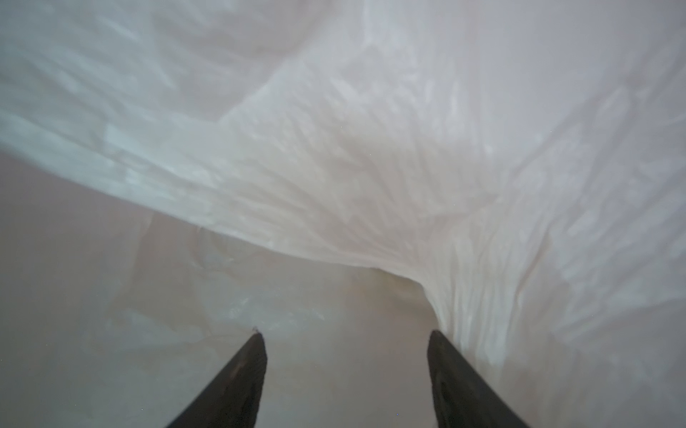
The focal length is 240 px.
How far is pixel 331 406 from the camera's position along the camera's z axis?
6.90 inches

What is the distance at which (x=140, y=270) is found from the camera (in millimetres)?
233

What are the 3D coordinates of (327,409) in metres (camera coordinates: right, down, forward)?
(-0.013, 0.137, 0.174)

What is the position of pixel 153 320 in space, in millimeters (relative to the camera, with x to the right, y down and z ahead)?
(-165, 91, 207)

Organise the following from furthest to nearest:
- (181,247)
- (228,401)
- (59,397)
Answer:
(181,247)
(59,397)
(228,401)

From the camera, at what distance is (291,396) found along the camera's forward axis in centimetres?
17.8

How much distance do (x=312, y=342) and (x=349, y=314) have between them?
0.04 metres

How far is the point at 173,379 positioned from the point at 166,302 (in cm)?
6.2

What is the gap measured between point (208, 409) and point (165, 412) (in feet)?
0.56

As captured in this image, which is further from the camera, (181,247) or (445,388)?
(181,247)

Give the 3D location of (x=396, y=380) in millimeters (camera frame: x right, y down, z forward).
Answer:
(40, 124, 185)

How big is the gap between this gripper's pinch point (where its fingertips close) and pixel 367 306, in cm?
12.9

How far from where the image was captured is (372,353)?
7.69 inches

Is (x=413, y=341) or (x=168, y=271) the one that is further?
(x=168, y=271)

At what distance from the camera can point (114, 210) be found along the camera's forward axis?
271 millimetres

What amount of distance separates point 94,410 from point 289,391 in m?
0.14

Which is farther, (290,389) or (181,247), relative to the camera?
(181,247)

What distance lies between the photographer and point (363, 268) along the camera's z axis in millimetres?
238

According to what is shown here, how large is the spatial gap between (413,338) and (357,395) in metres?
0.06

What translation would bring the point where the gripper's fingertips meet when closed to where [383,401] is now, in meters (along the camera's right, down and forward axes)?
(0.030, 0.083, 0.083)

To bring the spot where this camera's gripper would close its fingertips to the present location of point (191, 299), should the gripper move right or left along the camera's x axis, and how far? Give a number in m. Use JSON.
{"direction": "left", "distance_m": 0.138}

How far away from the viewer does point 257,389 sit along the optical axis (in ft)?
0.29

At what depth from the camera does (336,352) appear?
0.20 metres

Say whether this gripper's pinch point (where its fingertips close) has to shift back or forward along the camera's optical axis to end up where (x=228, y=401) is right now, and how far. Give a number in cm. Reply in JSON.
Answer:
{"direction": "back", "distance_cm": 2.7}

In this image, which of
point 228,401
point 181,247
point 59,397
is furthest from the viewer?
point 181,247

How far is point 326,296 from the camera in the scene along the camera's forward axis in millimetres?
221

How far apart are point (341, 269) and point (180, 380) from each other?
0.488ft
